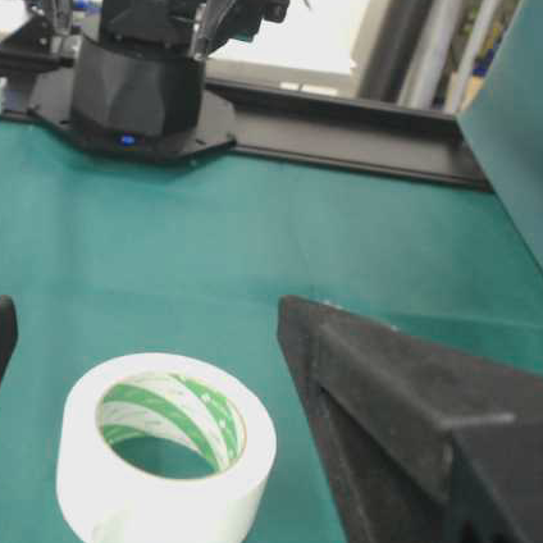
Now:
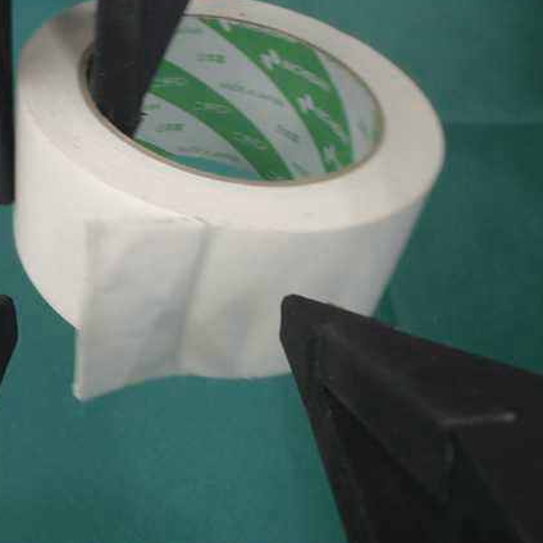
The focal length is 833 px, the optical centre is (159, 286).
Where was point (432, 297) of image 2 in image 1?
hidden
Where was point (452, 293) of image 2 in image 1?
hidden
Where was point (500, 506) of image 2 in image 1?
on the gripper
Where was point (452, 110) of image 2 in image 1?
[400, 303]
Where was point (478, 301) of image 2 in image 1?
hidden
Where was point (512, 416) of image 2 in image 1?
on the gripper
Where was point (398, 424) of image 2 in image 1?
on the gripper
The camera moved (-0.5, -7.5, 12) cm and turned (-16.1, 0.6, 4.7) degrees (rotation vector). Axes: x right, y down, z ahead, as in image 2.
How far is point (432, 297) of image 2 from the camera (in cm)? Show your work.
Match in image 1: hidden, so can't triangulate
Estimated depth: about 40.5 cm
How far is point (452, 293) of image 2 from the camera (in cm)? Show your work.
Match in image 1: hidden, so can't triangulate
Estimated depth: about 40.7 cm
